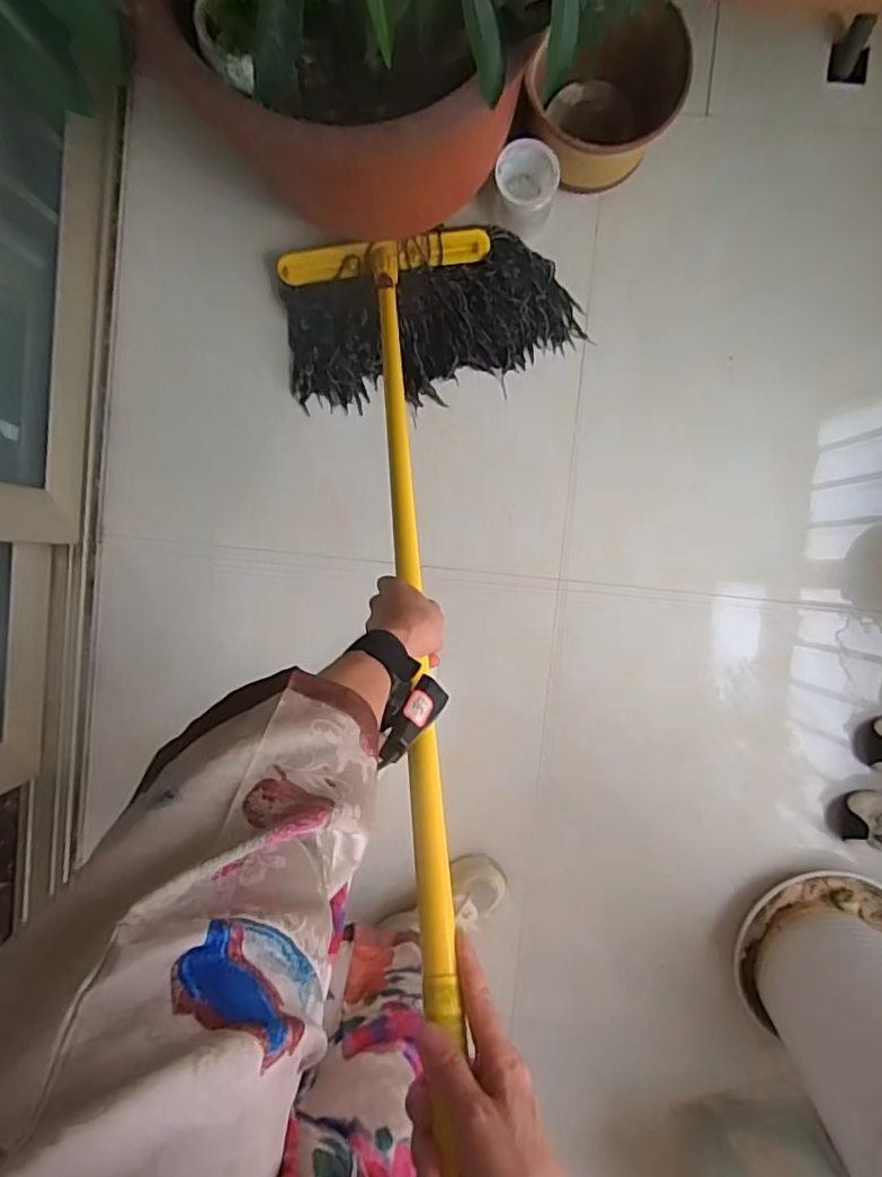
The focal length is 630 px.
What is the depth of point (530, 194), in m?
0.946
